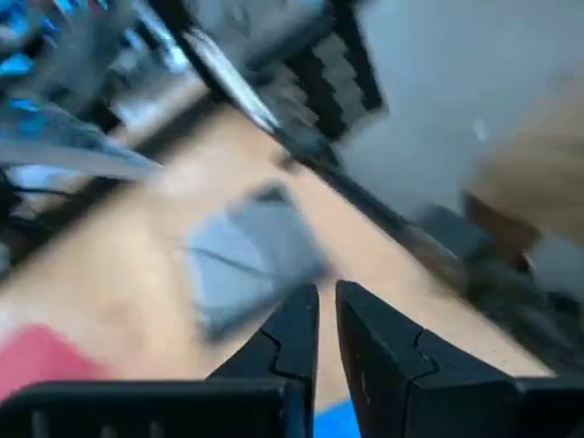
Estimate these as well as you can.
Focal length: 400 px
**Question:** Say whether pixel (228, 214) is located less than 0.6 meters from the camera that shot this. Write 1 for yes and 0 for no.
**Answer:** 1

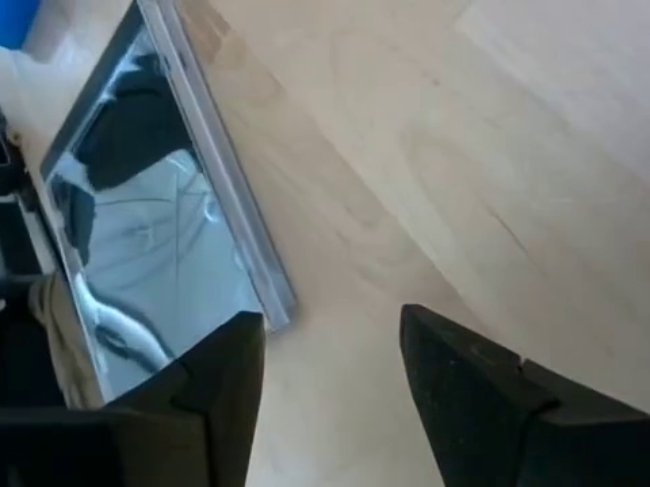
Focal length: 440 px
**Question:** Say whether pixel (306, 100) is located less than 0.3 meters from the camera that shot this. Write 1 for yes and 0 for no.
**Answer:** 1

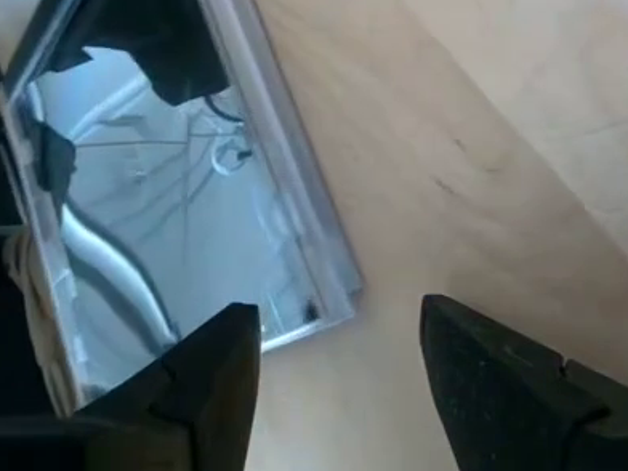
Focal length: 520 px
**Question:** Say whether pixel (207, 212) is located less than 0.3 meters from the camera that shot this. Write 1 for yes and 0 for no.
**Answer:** 1

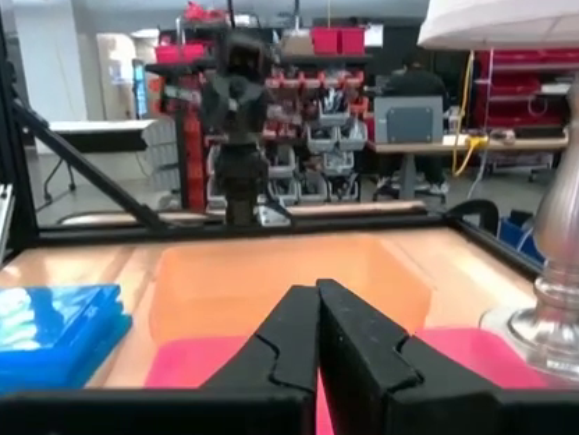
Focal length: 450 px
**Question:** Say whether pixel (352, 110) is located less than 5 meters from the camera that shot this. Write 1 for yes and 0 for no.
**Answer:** 1

